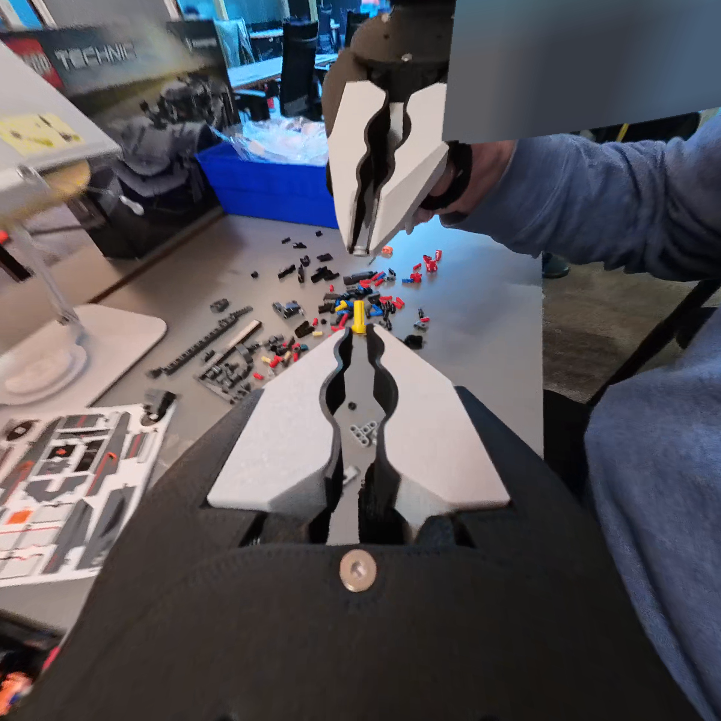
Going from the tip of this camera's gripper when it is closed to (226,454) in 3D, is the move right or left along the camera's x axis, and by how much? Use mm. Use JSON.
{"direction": "left", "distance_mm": 33}

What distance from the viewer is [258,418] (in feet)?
0.273

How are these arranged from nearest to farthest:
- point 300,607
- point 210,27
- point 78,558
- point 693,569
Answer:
point 300,607 < point 693,569 < point 78,558 < point 210,27

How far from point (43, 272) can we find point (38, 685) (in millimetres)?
424

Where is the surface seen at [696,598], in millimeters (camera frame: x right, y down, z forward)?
(191, 135, 171)

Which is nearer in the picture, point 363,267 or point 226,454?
point 226,454

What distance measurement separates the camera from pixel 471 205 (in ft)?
0.866

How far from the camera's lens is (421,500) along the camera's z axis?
0.215 feet

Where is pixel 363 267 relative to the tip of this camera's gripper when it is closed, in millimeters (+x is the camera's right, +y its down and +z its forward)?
(4, -125, 305)

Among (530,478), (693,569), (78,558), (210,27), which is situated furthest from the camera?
(210,27)

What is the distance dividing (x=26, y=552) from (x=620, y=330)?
184.8 cm

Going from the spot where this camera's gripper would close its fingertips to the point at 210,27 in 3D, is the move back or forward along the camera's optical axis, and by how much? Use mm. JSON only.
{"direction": "forward", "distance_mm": 390}

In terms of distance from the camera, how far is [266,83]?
7.579 feet

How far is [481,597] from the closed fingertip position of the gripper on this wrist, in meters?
0.119

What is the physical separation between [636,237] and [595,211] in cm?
6.7

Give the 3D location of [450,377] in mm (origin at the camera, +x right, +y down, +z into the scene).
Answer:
(93, 17, 312)

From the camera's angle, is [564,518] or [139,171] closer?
[564,518]

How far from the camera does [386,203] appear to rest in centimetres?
14.1

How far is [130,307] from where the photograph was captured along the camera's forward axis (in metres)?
0.421

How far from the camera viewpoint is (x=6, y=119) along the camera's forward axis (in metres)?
0.271

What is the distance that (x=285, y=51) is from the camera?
1764 mm

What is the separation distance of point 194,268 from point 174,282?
0.041 m

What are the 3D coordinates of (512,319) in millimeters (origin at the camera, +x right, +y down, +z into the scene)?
(182, -49, 363)

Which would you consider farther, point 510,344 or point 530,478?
point 510,344

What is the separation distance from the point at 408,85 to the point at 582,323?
159.8 cm

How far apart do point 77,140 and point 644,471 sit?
0.586 meters

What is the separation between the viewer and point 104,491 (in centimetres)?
25.1
